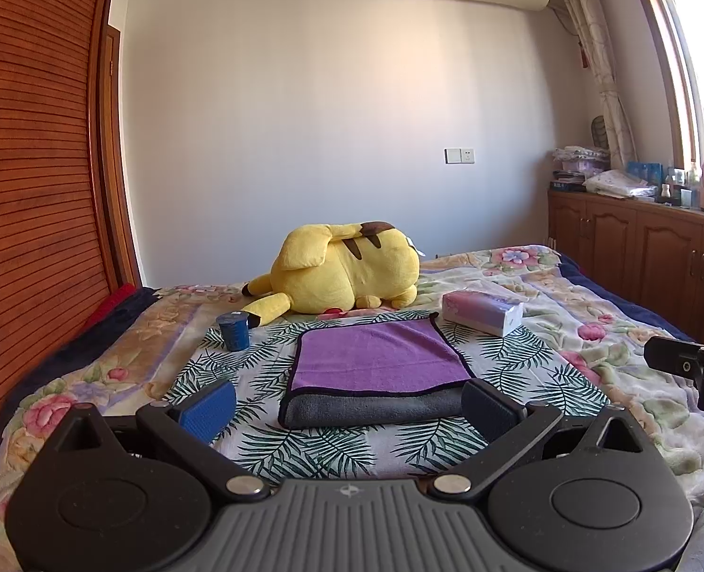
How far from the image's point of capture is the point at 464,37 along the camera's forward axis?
1615mm

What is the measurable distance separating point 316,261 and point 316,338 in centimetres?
22.2

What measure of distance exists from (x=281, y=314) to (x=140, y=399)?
0.406 metres

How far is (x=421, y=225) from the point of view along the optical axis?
192.2cm

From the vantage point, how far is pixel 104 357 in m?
0.608

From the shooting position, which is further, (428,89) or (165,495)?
(428,89)

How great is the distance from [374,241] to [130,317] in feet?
2.261

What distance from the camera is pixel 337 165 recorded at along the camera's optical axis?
1813 mm

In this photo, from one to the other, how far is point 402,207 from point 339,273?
113.3 centimetres

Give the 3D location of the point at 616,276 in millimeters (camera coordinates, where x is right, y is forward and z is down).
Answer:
(1272, 1342, -61)

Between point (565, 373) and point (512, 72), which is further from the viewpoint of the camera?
point (512, 72)

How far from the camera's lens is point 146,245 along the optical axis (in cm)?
185.2

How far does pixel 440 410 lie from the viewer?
1.409 ft

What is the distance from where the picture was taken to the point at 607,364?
503mm

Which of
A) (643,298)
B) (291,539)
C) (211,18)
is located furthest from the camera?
(211,18)

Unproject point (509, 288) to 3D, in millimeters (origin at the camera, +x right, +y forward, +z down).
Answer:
(451, 937, 3)

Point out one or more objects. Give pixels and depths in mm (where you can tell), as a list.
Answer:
- wooden wardrobe (32, 210)
- tissue pack (482, 310): 657 mm
- purple towel (376, 357): 602 mm
- small blue cup (234, 329): 658 mm
- yellow plush toy (342, 267): 885 mm

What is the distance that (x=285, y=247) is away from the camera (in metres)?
0.855
